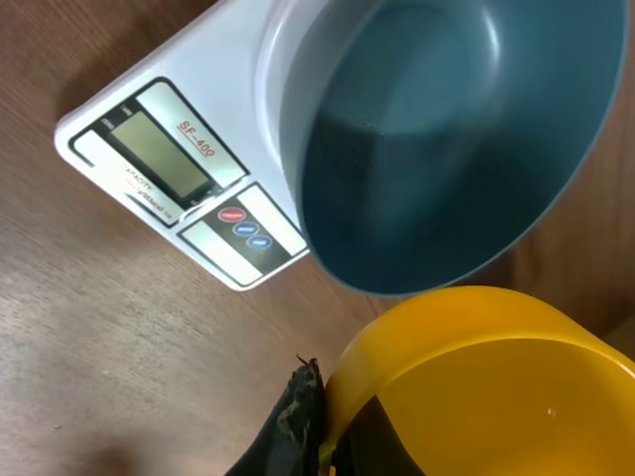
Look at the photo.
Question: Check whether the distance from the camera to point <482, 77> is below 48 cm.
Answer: yes

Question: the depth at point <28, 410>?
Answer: 30.0 cm

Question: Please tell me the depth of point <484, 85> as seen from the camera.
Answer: 23.9 cm

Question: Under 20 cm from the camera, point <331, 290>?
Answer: no

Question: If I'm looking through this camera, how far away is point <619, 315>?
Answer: 77.0 cm

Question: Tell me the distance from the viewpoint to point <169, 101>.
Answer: 20.0 cm

